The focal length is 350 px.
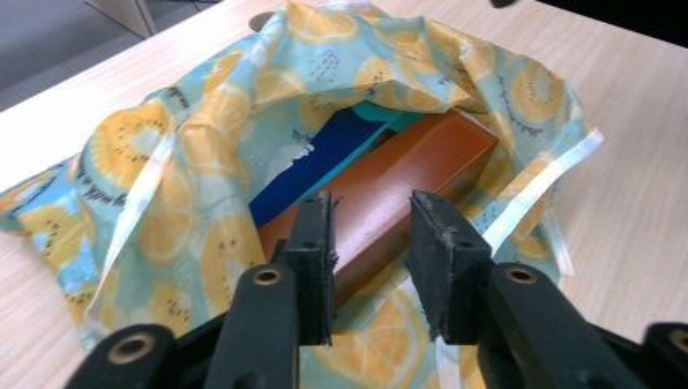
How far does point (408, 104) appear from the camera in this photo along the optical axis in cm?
22.8

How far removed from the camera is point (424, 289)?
0.309 feet

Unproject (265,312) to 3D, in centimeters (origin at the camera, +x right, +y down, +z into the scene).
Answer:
(-1.4, 2.0, 6.1)

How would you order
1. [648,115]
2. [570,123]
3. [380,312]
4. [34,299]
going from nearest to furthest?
[380,312] → [570,123] → [34,299] → [648,115]

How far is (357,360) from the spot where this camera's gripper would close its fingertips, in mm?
50

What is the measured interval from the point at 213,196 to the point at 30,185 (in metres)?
0.192

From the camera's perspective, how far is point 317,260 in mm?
76

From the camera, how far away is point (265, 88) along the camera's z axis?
0.616 ft

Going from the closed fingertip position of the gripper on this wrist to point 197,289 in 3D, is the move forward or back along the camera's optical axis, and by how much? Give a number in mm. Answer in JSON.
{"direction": "forward", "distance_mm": 33}

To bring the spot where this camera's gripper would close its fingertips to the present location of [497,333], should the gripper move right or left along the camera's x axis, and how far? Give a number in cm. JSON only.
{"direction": "right", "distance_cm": 2.0}

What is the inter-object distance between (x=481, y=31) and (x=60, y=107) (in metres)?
0.451

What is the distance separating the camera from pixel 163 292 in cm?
15.4

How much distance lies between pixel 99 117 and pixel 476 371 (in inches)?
14.68

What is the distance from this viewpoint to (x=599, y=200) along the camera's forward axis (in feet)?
0.895

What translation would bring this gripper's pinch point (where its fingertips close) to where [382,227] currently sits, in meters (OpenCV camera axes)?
(0.011, 0.011, 0.080)

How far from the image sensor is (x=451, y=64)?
260 millimetres

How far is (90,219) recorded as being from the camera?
0.144 m

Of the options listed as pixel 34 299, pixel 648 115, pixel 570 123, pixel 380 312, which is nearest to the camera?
pixel 380 312

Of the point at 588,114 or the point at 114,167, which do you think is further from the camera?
the point at 588,114

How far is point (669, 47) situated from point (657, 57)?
0.026 metres

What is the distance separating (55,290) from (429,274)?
0.842ft

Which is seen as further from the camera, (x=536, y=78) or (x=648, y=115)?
(x=648, y=115)

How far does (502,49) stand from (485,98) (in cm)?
4.5

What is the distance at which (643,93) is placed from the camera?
0.348 m

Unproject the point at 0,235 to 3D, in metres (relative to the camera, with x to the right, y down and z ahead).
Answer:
(-0.248, 0.030, 0.253)

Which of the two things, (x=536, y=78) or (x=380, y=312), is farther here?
(x=536, y=78)

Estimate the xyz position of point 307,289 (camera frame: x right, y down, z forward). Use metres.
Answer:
(-0.008, 0.021, 0.077)
